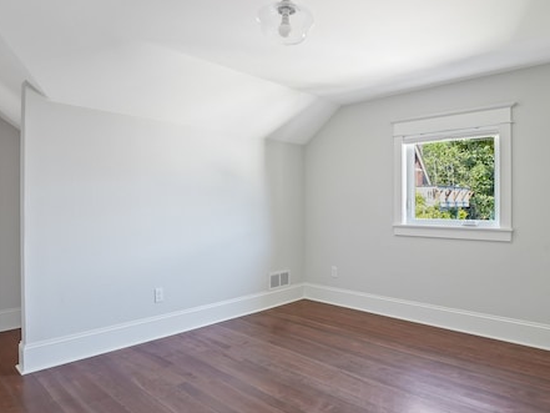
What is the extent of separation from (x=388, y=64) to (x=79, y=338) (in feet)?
11.3

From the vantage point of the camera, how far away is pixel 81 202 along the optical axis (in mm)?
3214

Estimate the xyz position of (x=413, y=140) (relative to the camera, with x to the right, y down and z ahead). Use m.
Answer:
(1.50, -0.72, 4.07)

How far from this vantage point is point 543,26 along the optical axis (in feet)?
8.10

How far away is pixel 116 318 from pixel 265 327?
4.58ft

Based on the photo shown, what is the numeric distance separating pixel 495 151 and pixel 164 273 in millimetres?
3361

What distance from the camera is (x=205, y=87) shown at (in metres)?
3.49

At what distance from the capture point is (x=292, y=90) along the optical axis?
4030 millimetres

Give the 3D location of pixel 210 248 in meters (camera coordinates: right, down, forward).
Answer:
(-0.68, 0.45, 4.11)

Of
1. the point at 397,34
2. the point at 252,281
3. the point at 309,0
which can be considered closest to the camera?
the point at 309,0

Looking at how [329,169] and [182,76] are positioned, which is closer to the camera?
[182,76]

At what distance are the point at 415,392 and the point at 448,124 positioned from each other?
2532mm

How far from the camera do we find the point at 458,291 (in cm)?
371

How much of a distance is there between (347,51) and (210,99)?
1.38 metres

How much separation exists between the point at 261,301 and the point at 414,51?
3.11 metres

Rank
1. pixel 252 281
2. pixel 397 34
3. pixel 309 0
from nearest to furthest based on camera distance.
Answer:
pixel 309 0 → pixel 397 34 → pixel 252 281

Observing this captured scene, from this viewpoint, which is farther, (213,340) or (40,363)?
(213,340)

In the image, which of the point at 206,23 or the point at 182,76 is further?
the point at 182,76

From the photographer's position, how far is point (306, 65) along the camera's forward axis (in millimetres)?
3315

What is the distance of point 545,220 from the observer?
320 cm

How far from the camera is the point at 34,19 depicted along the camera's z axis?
2.36 metres

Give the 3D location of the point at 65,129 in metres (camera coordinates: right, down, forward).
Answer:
(-1.67, -0.62, 3.13)

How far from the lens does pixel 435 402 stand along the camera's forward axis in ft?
7.82
